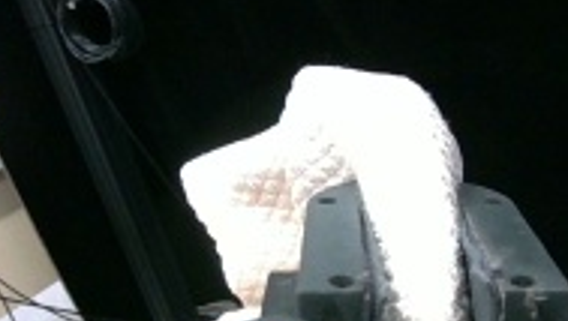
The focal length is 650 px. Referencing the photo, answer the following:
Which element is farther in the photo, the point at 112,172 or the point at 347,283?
the point at 112,172

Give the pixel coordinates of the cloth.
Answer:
(380,148)

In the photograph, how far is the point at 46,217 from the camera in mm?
1507

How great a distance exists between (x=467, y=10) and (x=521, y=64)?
0.12m

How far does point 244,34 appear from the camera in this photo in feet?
4.01

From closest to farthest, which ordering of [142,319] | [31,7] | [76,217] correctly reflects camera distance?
[31,7] → [76,217] → [142,319]

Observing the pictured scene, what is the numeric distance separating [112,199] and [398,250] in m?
1.47

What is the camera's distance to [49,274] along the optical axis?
5.878 feet

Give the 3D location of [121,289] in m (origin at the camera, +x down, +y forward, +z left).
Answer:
(0.315, 1.619, 0.388)

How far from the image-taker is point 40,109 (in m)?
1.46

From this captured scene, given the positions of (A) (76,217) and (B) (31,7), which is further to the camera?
(A) (76,217)

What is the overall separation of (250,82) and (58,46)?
0.43 metres

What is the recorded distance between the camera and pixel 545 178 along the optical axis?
101.4 cm

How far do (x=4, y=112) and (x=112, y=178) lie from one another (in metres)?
0.25

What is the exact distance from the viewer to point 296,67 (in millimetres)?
1193

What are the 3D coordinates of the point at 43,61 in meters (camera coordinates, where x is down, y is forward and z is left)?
(-0.206, 1.437, 0.497)

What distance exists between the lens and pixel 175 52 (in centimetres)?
132.9

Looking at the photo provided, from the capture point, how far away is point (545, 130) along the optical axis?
38.76 inches
